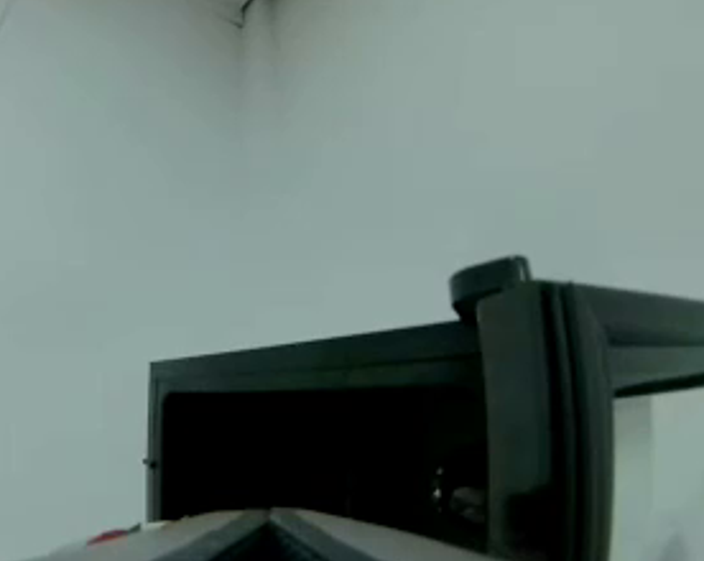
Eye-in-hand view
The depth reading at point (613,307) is 13.0 cm.
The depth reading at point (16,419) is 63.8 cm.
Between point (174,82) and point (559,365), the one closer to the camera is point (559,365).
